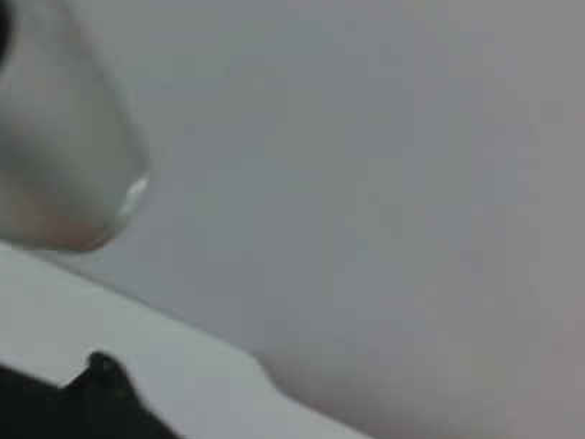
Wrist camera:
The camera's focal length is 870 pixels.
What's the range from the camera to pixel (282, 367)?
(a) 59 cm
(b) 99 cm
(a)
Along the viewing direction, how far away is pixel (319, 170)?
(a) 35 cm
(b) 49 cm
(b)
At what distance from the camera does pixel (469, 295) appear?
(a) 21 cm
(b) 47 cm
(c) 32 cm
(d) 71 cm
(b)
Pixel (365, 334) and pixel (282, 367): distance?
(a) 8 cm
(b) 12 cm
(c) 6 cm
(a)
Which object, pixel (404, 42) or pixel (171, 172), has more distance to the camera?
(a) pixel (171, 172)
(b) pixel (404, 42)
(a)
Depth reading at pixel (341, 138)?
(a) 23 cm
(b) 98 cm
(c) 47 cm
(c)
